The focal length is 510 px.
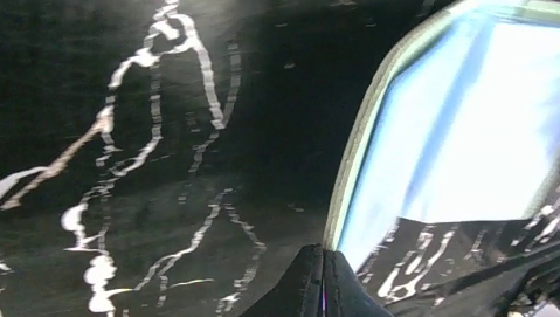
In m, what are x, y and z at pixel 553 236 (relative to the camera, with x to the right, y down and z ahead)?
(0.231, 0.065, 0.401)

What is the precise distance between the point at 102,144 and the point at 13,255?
4.1 cm

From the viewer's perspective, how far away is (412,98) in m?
0.163

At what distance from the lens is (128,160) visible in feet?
0.462

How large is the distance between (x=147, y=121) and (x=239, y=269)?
0.085m

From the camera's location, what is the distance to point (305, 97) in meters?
0.158

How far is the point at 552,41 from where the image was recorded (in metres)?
0.173

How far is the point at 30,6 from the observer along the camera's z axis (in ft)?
0.348

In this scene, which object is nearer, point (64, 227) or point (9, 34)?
point (9, 34)

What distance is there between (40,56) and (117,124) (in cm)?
2.5

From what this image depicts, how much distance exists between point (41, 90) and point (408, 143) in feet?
0.381

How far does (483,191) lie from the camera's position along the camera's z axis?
214 millimetres

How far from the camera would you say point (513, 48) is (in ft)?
0.560

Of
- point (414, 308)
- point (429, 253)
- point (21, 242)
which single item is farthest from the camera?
point (414, 308)

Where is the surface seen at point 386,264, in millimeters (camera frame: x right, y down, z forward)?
(58, 57, 266)

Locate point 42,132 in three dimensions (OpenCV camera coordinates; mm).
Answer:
(-55, -6, 124)

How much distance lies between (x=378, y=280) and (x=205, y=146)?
0.161m

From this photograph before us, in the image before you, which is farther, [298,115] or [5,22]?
[298,115]

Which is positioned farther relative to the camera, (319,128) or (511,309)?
(511,309)

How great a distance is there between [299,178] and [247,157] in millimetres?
28

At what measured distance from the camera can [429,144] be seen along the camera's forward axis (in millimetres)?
189

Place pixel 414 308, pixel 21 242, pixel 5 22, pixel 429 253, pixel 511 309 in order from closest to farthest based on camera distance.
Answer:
pixel 5 22, pixel 21 242, pixel 429 253, pixel 414 308, pixel 511 309

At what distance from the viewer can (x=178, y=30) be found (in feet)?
0.408
